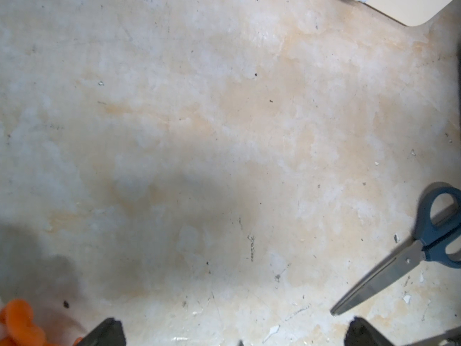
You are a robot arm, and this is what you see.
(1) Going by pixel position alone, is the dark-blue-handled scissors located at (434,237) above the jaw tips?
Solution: yes
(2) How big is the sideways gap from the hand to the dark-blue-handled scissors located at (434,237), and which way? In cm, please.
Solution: right: 16.4
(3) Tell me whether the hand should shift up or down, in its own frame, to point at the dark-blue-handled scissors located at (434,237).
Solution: down
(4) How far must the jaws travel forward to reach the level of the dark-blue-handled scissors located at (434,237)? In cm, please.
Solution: 10.1
